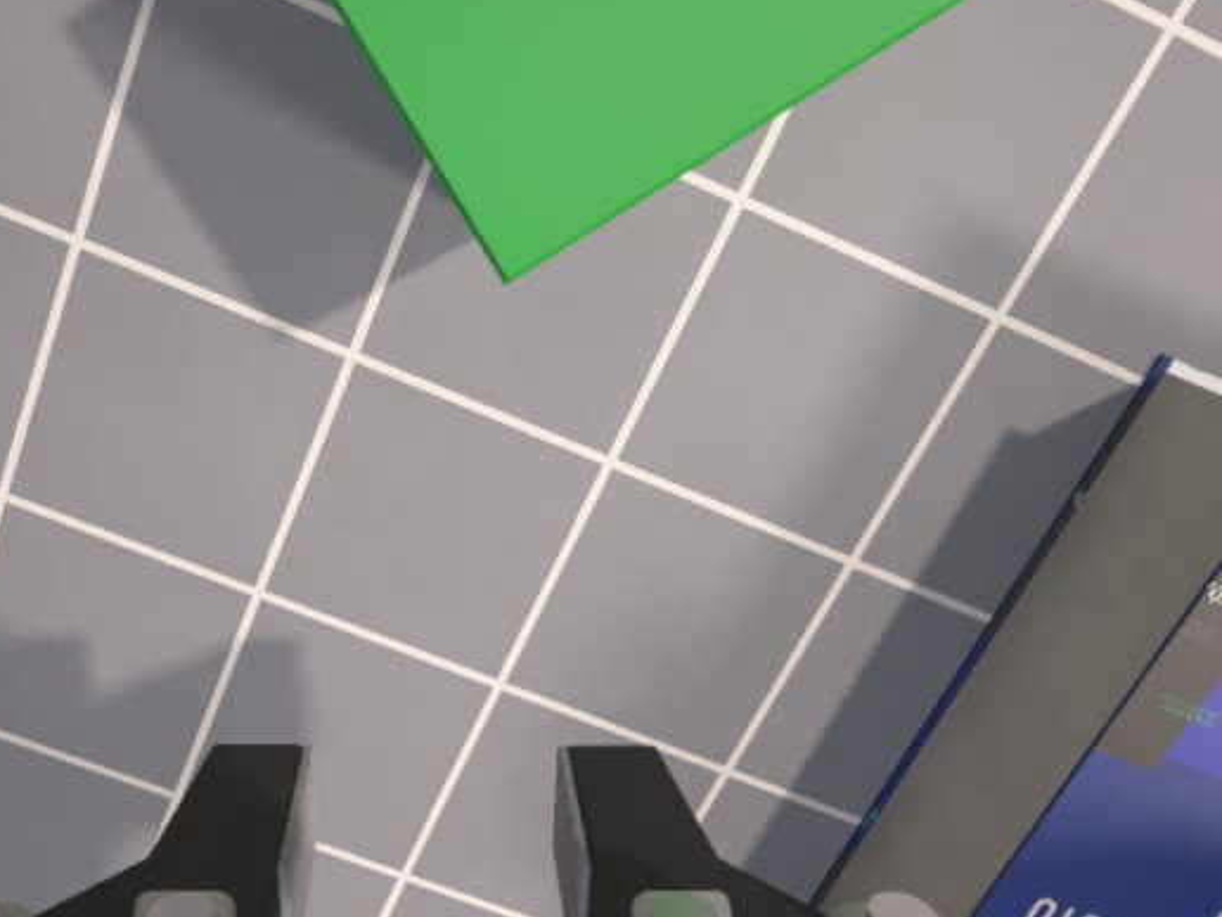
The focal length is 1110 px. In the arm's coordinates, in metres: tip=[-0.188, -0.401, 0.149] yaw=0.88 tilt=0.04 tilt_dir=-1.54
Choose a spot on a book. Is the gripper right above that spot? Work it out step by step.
Book: pixel (1088, 754)
Spot straight below the gripper: (451, 523)
Error right in the picture ≈ 0.083 m
Error up in the picture ≈ -0.017 m
Picture right, in the arm's axes = (cos(yaw), sin(yaw)) = (cos(0.88), sin(0.88)) = (0.637, 0.771)
Picture up, in the arm's axes = (-sin(yaw), cos(yaw)) = (-0.771, 0.637)
Move = error right * picture right + error up * picture up = 0.083 * (0.637, 0.771) + (-0.017) * (-0.771, 0.637) = (0.066, 0.053) m
Target = tip + move = (-0.188, -0.401) + (0.066, 0.053) = (-0.122, -0.348) m
Distance to move = sqrt(0.066^2 + 0.053^2) = 0.085 m
Lined up (within 0.02 m)? 0.085 >= 0.02, so no
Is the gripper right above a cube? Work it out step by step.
Cube: pixel (609, 53)
Spot straight below the gripper: (451, 523)
Error right in the picture ≈ 0.014 m
Error up in the picture ≈ 0.065 m
Picture right, in the arm's axes = (cos(yaw), sin(yaw)) = (cos(0.88), sin(0.88)) = (0.637, 0.771)
Picture up, in the arm's axes = (-sin(yaw), cos(yaw)) = (-0.771, 0.637)
Move = error right * picture right + error up * picture up = 0.014 * (0.637, 0.771) + 0.065 * (-0.771, 0.637) = (-0.041, 0.052) m
Target = tip + move = (-0.188, -0.401) + (-0.041, 0.052) = (-0.229, -0.349) m
Distance to move = sqrt((-0.041)^2 + 0.052^2) = 0.066 m
Lined up (within 0.02 m)? 0.066 >= 0.02, so no
